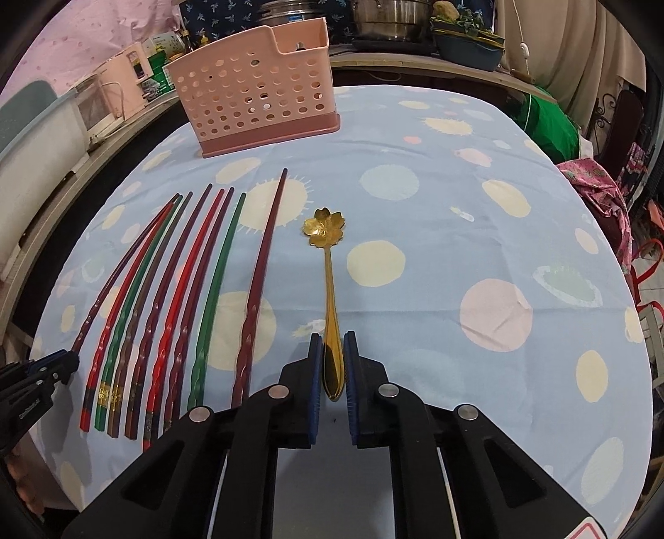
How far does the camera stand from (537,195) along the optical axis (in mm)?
176

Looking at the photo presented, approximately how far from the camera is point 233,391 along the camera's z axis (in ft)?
0.39

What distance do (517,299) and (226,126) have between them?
335mm

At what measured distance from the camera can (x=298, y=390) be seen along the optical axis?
82mm

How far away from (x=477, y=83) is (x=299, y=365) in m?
0.87

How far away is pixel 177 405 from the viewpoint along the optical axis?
115mm

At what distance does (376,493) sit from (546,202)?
261mm

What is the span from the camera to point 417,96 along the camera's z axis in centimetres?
33.7

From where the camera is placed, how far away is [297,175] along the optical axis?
21.7 cm

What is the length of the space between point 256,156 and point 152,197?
146 mm

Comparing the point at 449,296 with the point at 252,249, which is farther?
the point at 252,249

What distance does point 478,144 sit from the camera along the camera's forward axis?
227mm

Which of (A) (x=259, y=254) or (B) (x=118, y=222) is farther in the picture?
(B) (x=118, y=222)

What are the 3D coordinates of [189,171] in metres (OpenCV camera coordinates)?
(-0.183, -0.136, 0.269)

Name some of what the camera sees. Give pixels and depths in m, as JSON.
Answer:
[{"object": "gold spoon", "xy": [330, 290], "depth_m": 0.148}, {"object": "pink holder", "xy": [253, 100], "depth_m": 0.224}]

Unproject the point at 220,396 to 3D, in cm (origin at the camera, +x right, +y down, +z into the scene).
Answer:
(-6.1, 6.4, 11.9)

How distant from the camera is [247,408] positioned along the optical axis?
2.67 inches

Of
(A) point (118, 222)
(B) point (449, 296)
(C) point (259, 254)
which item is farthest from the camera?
(A) point (118, 222)
